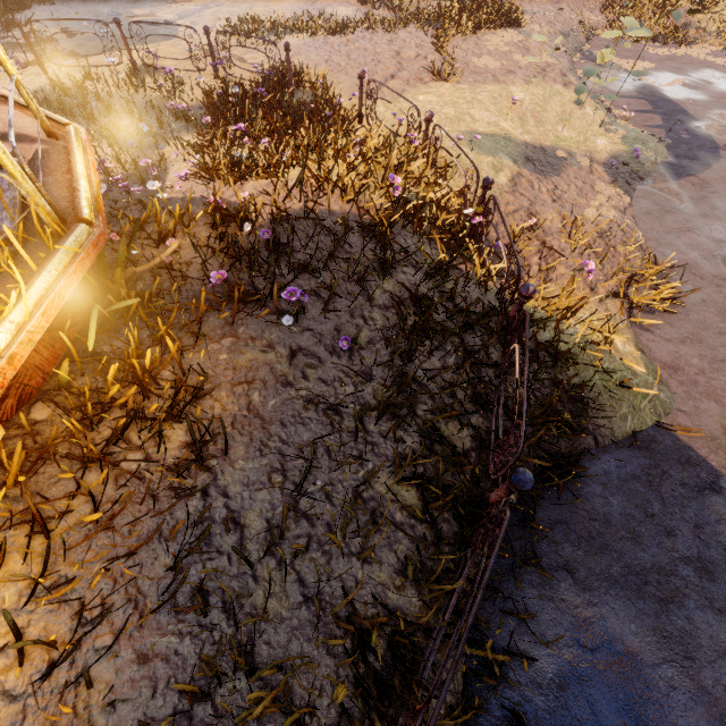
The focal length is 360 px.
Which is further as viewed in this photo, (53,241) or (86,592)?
(53,241)

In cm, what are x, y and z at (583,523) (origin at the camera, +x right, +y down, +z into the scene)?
(230, 167, 378)

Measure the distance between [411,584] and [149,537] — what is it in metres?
1.96

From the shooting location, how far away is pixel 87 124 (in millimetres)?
7379

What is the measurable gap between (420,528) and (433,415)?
1.05 metres

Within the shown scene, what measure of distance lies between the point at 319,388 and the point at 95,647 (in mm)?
2377

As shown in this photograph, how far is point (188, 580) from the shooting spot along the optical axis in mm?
2543

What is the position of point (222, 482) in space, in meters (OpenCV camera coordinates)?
(-1.17, 1.00, 3.03)

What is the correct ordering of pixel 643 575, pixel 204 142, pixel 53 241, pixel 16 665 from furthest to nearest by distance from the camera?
pixel 204 142
pixel 643 575
pixel 53 241
pixel 16 665

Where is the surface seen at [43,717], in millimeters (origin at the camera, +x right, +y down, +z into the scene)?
(-1719, 1908, 1954)

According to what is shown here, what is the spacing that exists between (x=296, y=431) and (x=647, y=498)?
3845 millimetres

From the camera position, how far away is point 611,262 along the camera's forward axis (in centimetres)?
594

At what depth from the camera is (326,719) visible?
89.7 inches

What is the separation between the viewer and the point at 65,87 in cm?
810

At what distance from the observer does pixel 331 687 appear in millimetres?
2342

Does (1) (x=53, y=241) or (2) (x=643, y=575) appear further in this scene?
(2) (x=643, y=575)

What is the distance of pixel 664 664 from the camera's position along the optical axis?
3162 millimetres

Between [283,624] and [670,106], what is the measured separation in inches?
565

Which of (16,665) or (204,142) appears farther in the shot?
(204,142)

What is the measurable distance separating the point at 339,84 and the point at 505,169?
15.3 feet

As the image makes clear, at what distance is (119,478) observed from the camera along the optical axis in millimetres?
2904

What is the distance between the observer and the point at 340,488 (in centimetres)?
299

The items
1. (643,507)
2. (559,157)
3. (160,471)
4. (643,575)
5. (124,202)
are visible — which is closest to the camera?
(160,471)
